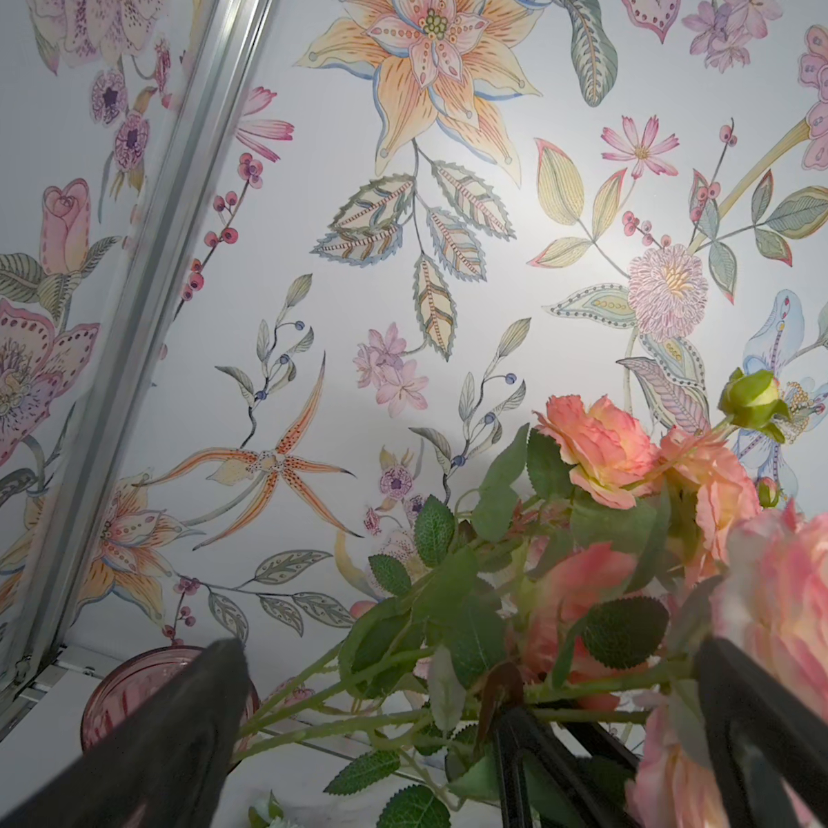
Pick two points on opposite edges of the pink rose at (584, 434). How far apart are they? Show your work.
Actual span ≈ 5.8 cm
Opposite edges: (547, 404), (640, 480)
Span in the image = √((640 − 547)² + (480 − 404)²) = 120 px
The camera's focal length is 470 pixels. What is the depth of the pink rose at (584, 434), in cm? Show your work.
Depth = focal length × actual span ÷ span in the image = 470 × 5.8 ÷ 120 = 22.7 cm
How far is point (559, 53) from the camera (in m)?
0.450
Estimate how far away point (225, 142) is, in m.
0.436
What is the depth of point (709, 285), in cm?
51.1
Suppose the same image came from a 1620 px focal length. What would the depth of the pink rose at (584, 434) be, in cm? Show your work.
Depth = focal length × actual span ÷ span in the image = 1620 × 5.8 ÷ 120 = 78.3 cm
